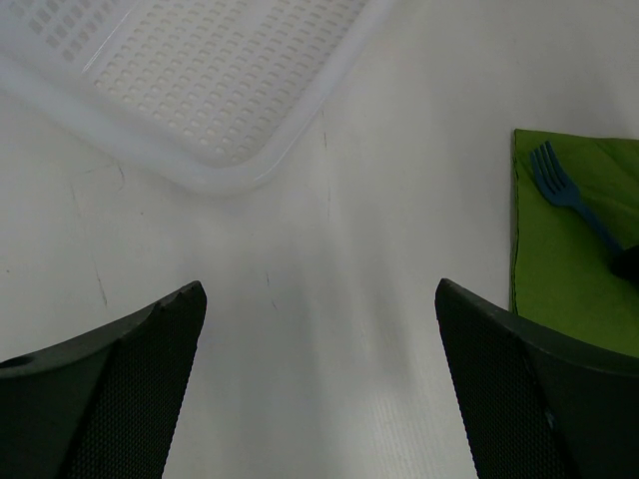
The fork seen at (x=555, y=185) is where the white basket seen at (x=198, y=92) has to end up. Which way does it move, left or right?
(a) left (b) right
b

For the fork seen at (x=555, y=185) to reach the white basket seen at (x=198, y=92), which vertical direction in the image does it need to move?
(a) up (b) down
a

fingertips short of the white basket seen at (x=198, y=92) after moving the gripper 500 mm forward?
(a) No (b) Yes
a

